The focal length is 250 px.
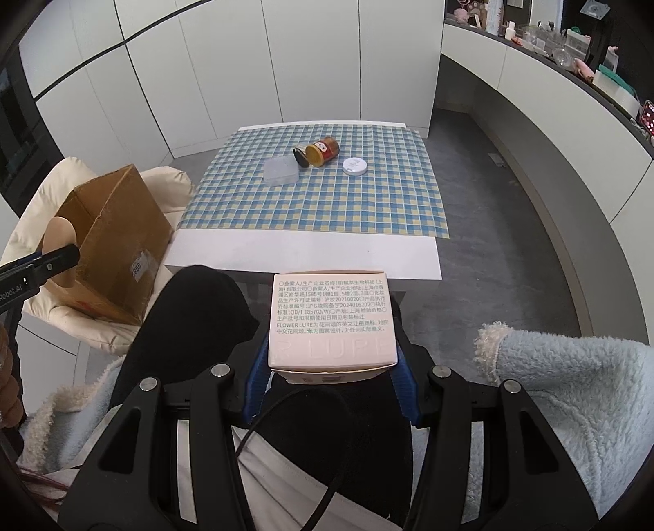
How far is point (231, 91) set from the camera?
114.2cm

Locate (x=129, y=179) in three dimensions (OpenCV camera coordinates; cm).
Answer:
(-42.4, -18.3, 39.1)

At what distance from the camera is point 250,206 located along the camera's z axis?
21.04 inches

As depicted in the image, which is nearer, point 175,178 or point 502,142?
point 175,178

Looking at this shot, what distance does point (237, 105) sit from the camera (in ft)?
4.02

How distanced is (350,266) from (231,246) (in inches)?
9.43

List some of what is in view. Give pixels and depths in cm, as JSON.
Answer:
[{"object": "amber jar", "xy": [324, 150], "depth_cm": 55.2}, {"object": "white table", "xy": [302, 255], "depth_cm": 46.4}, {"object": "white round tin", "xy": [354, 166], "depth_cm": 56.7}, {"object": "pale pink box", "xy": [332, 322], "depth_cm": 9.6}]

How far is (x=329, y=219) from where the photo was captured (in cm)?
50.1

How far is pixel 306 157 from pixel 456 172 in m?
1.08

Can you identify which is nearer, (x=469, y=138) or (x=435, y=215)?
(x=435, y=215)

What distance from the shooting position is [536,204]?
1.11m

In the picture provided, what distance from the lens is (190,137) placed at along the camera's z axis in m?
1.39

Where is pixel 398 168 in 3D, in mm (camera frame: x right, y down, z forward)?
(171, -240, 576)

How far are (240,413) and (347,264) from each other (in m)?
0.40

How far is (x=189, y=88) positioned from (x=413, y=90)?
4.346ft

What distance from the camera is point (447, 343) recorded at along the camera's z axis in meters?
0.81

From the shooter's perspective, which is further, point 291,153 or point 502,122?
point 502,122

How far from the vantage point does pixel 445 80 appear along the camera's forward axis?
1.50 metres
